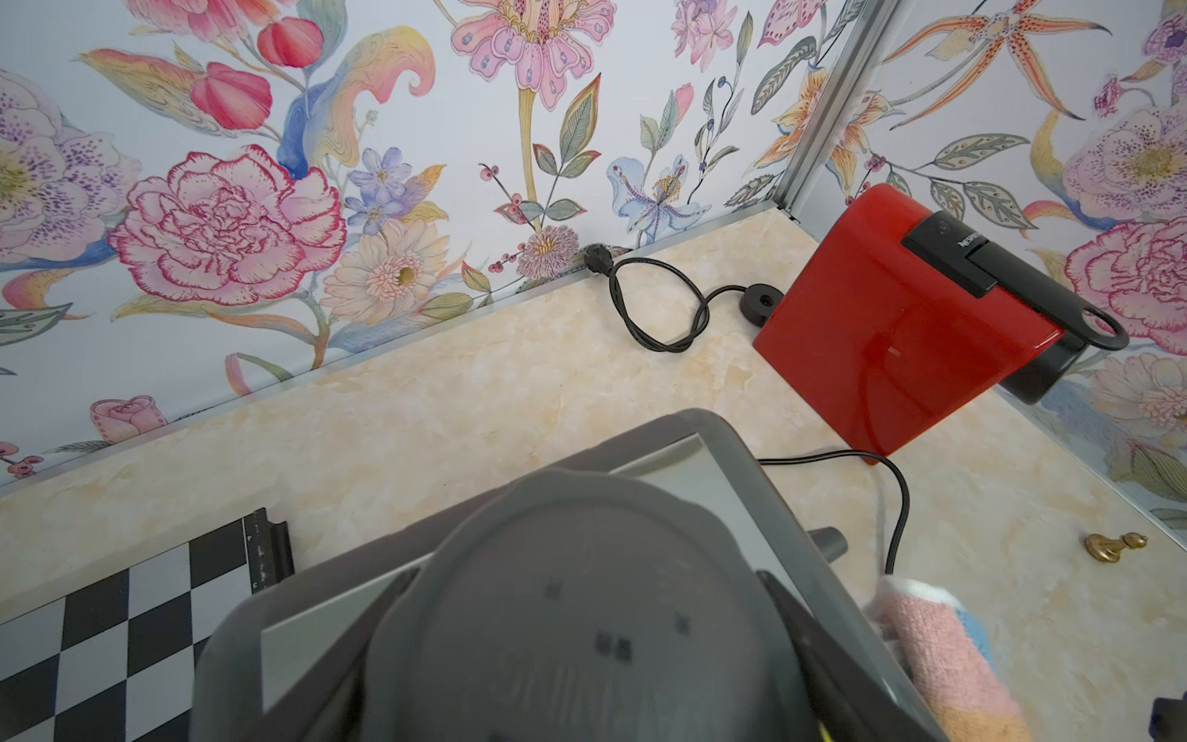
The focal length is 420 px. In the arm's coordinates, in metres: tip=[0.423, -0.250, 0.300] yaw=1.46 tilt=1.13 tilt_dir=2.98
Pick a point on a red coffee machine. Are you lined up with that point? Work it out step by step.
Red coffee machine: pixel (912, 318)
Spot straight below the gripper: (551, 671)
Offset right in the picture ≈ 0.302 m
Offset up in the picture ≈ 0.232 m
Picture right, in the arm's axes = (cos(yaw), sin(yaw)) = (cos(1.46), sin(1.46)) = (0.111, 0.994)
Picture up, in the arm's axes = (-sin(yaw), cos(yaw)) = (-0.994, 0.111)
Move = offset right · picture right + offset up · picture up = 0.302 · (0.111, 0.994) + 0.232 · (-0.994, 0.111) = (-0.197, 0.326) m
New position = tip + move = (0.423, -0.250) + (-0.197, 0.326) = (0.226, 0.076) m
Length of the move = √((-0.197)² + 0.326²) = 0.381 m
Lined up (within 0.02 m)? 0.381 ≥ 0.02, so no
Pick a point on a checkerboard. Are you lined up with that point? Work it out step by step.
Checkerboard: pixel (101, 655)
Spot straight below the gripper: (551, 671)
Offset right in the picture ≈ -0.298 m
Offset up in the picture ≈ 0.006 m
Picture right, in the arm's axes = (cos(yaw), sin(yaw)) = (cos(1.46), sin(1.46)) = (0.111, 0.994)
Picture up, in the arm's axes = (-sin(yaw), cos(yaw)) = (-0.994, 0.111)
Move = offset right · picture right + offset up · picture up = -0.298 · (0.111, 0.994) + 0.006 · (-0.994, 0.111) = (-0.039, -0.296) m
New position = tip + move = (0.423, -0.250) + (-0.039, -0.296) = (0.384, -0.546) m
Length of the move = √((-0.039)² + (-0.296)²) = 0.299 m
Lined up (within 0.02 m)? 0.299 ≥ 0.02, so no
